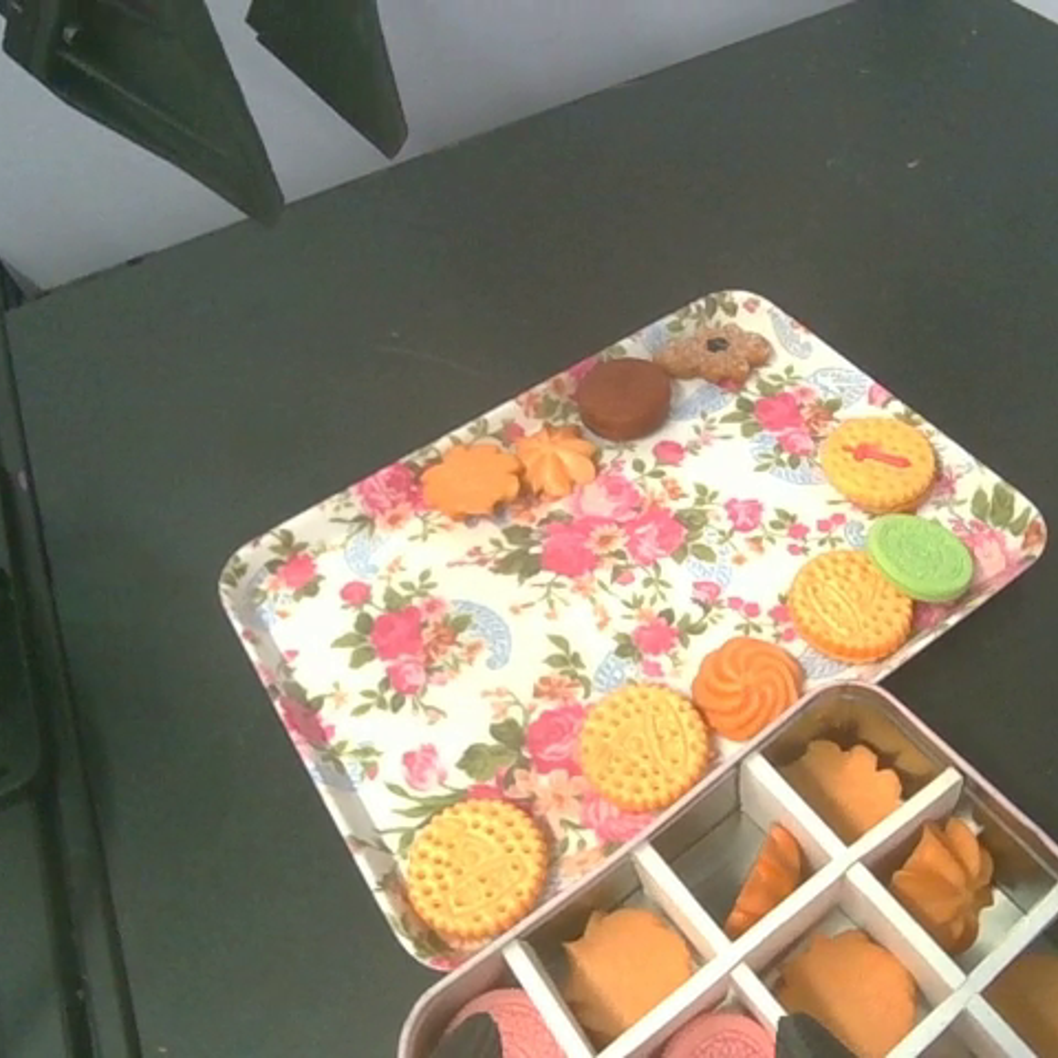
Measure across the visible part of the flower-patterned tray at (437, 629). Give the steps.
Physical size ≈ 29.6 cm
Edges: (314, 778), (890, 394)
Size in pixels = sqrt((890 - 314)^2 + (778 - 394)^2) = 692 px
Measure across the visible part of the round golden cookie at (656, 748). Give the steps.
Physical size ≈ 4.6 cm
Edges: (580, 748), (708, 748)
Size in pixels = 708 - 580 = 128 px
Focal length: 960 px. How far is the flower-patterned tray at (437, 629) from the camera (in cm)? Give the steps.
Distance from the camera = focal length * physical size / size in pixels = 960 * 29.6 / 692 = 41.1 cm
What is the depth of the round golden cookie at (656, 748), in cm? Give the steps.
Distance from the camera = focal length * physical size / size in pixels = 960 * 4.6 / 128 = 34.5 cm
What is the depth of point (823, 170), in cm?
57.8
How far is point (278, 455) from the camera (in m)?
0.47
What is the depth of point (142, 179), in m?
0.62
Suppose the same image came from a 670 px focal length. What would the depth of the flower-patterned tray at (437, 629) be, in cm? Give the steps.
Distance from the camera = focal length * physical size / size in pixels = 670 * 29.6 / 692 = 28.7 cm
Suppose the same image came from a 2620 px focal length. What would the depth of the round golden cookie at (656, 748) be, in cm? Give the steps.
Distance from the camera = focal length * physical size / size in pixels = 2620 * 4.6 / 128 = 94.2 cm
